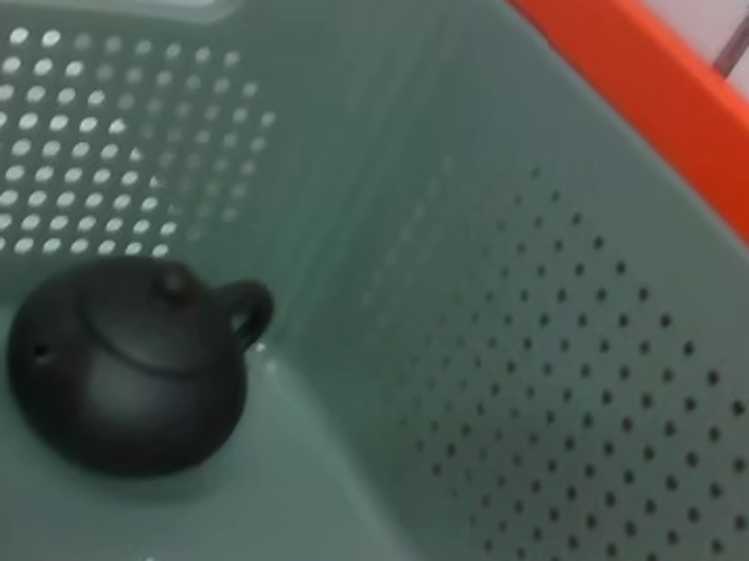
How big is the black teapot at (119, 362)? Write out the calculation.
Actual size: about 7.8 cm
Endpoints: (11, 334), (244, 394)
Size in the image = sqrt((244 - 11)^2 + (394 - 334)^2) = 241 px
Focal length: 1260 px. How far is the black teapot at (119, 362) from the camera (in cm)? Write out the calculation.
Depth = focal length * actual size / size in the image = 1260 * 7.8 / 241 = 40.8 cm
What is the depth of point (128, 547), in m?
0.399
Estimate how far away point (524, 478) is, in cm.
38.7
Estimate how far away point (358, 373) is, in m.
0.453
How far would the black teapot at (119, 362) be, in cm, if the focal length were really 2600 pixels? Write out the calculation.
Depth = focal length * actual size / size in the image = 2600 * 7.8 / 241 = 84.1 cm
